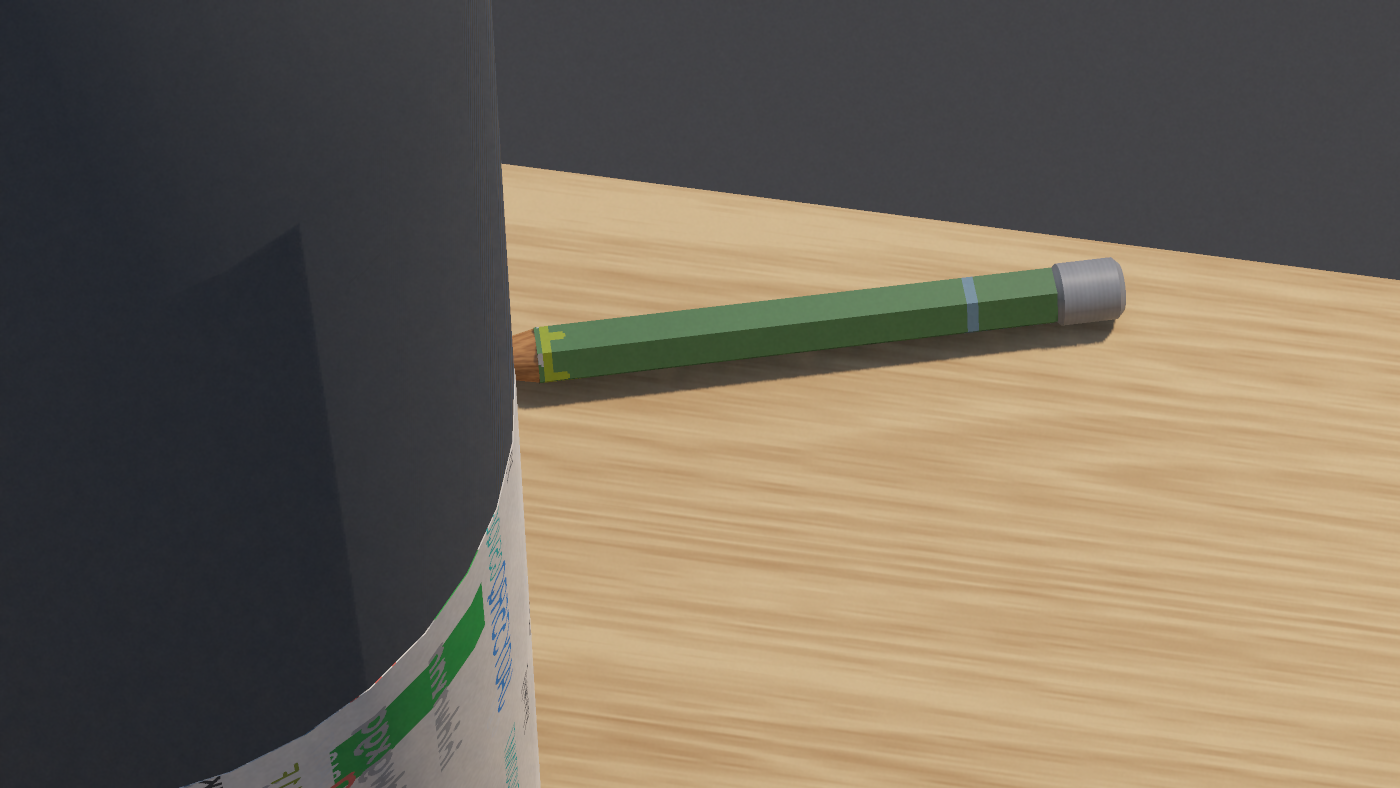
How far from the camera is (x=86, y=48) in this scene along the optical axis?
258 millimetres

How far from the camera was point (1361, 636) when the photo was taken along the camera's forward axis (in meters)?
0.518

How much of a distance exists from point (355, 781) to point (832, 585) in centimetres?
17.9

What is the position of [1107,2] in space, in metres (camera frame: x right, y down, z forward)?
(0.167, -0.161, 1.470)

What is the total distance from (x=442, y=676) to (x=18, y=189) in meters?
0.104

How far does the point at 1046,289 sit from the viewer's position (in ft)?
1.768

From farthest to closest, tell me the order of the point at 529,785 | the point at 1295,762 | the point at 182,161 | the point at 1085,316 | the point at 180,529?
the point at 1085,316
the point at 1295,762
the point at 529,785
the point at 180,529
the point at 182,161

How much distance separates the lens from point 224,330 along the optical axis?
0.907 ft

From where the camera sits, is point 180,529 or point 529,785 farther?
point 529,785

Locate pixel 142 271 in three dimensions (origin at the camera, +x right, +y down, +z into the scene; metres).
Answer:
(-0.042, -0.009, 0.267)

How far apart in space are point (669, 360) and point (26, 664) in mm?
236

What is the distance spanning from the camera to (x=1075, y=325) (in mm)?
546

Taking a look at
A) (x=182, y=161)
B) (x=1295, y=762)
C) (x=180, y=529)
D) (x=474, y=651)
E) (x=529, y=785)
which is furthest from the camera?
(x=1295, y=762)

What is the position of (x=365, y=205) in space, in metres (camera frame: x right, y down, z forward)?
(-0.026, -0.015, 0.280)

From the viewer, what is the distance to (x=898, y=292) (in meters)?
0.538

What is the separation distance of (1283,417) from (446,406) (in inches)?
9.68

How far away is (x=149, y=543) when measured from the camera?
0.296 m

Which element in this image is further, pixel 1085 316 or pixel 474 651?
pixel 1085 316

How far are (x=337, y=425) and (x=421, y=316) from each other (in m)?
0.012

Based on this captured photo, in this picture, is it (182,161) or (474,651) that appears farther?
(474,651)

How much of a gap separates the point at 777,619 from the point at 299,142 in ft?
0.842

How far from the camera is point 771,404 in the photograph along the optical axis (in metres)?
0.538

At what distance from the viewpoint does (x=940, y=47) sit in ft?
4.779
